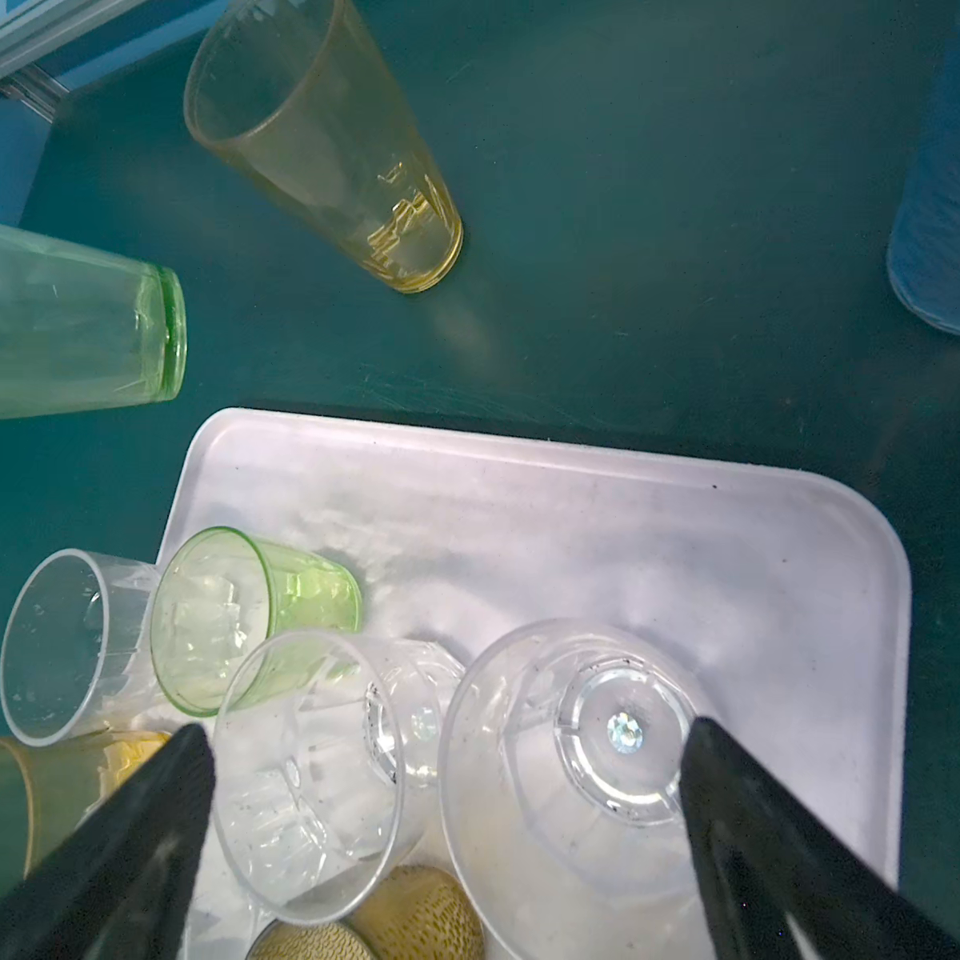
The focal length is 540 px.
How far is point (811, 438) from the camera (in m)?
0.216
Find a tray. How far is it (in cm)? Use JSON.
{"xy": [750, 565], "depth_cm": 21.4}
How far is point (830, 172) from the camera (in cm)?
23.6
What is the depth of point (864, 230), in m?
0.225
